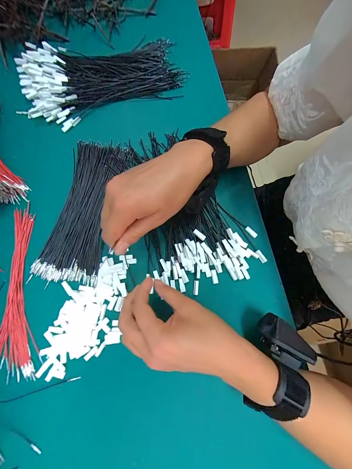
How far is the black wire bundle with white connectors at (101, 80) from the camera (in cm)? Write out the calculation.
Opposite edges: (18, 79), (187, 75)
Physical size ≈ 29.8 cm
Size in pixels = √((187 − 18)² + (79 − 75)²) = 169 px
Focal length ≈ 200 px
Depth = focal length × physical size ÷ size in pixels = 200 × 29.8 ÷ 169 = 35.3 cm
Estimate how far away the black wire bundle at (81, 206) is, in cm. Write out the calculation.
Opposite edges: (109, 145), (60, 280)
Physical size ≈ 22.4 cm
Size in pixels = √((109 − 60)² + (280 − 145)²) = 144 px
Depth = focal length × physical size ÷ size in pixels = 200 × 22.4 ÷ 144 = 31.1 cm
